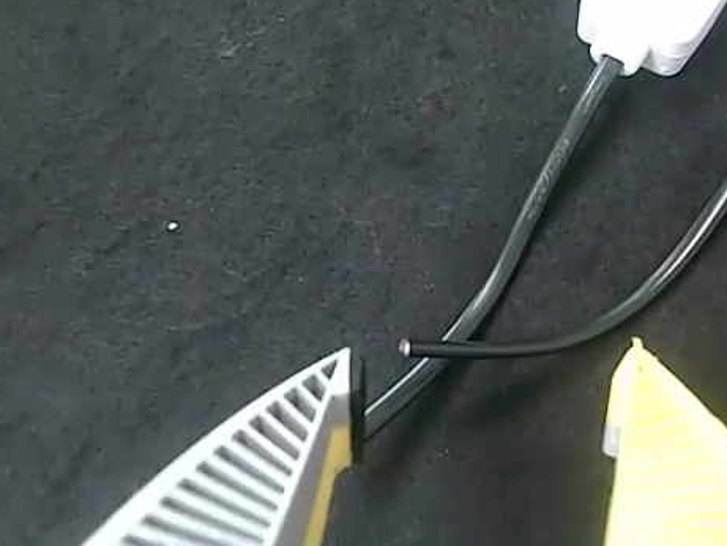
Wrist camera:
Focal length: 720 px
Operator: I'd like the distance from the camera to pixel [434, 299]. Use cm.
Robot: ~16.6 centimetres
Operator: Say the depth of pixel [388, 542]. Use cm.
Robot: ~15.5 centimetres
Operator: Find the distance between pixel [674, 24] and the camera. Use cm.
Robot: ~15.7 centimetres
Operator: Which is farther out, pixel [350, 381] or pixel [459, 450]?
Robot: Pixel [459, 450]
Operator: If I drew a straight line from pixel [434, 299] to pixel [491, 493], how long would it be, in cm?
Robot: ~4.4 centimetres
